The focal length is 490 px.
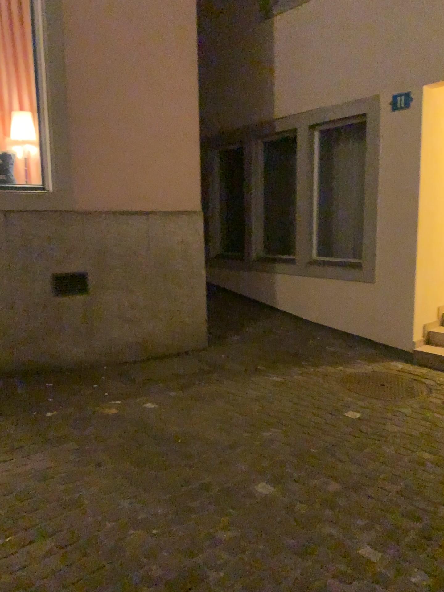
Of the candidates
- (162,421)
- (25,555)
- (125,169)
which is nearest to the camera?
(25,555)

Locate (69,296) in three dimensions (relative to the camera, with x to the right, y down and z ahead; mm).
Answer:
(-1331, 57, 4316)

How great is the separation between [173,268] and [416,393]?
2457 millimetres

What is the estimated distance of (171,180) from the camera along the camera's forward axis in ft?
15.7

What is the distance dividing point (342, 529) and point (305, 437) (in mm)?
896

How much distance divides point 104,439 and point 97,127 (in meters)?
2.73

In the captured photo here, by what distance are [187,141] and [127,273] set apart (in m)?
1.44

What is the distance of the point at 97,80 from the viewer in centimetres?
427

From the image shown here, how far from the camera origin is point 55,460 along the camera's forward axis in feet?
8.75

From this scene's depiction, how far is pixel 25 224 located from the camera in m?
4.07

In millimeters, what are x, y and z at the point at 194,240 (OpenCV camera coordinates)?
(-270, -493, 4953)

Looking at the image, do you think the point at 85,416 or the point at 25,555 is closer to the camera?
the point at 25,555

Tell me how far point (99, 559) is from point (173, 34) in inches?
172

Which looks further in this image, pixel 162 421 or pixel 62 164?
pixel 62 164

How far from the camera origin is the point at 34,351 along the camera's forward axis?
13.8 ft

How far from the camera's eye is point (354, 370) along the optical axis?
4.43 metres

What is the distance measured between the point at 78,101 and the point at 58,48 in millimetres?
433

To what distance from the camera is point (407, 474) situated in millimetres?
2695

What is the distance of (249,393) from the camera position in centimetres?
381

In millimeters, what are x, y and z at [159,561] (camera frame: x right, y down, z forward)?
(-246, 1089, 1966)

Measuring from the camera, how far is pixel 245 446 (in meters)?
2.94

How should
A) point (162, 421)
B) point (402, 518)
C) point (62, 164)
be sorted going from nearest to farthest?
1. point (402, 518)
2. point (162, 421)
3. point (62, 164)

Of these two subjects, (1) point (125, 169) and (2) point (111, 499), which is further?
(1) point (125, 169)
